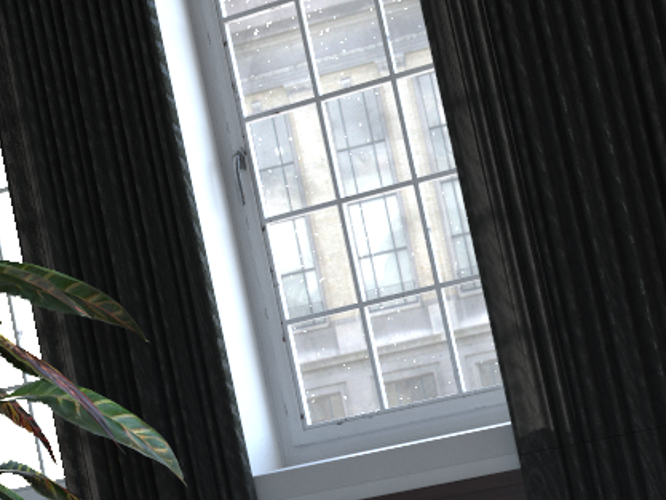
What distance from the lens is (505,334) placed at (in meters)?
4.00

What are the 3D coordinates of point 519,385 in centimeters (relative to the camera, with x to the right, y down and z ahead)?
(53, 38, 398)

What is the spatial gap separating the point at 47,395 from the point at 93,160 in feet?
2.68

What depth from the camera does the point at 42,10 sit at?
454 centimetres

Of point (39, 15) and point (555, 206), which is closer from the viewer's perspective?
point (555, 206)

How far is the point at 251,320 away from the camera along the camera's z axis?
185 inches

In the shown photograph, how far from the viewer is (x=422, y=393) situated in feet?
14.8

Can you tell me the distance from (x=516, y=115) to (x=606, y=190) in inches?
12.9

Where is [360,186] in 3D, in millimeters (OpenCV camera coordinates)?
(89, -206, 4620)

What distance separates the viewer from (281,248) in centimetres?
470

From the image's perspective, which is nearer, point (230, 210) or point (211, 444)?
point (211, 444)

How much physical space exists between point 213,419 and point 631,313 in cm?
130

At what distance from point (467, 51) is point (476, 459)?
1171 millimetres

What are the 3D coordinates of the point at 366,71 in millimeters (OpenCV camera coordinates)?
(110, -579, 4631)

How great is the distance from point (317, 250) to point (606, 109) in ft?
3.81

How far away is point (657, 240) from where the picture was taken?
390 cm

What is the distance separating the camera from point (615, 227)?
3929 mm

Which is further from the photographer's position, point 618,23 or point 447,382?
point 447,382

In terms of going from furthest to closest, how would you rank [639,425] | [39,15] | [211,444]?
[39,15]
[211,444]
[639,425]

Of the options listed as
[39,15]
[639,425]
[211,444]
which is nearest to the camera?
[639,425]

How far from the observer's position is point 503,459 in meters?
4.05

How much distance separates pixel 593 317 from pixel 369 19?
4.38 ft

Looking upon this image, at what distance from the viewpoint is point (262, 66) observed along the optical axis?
15.6 ft
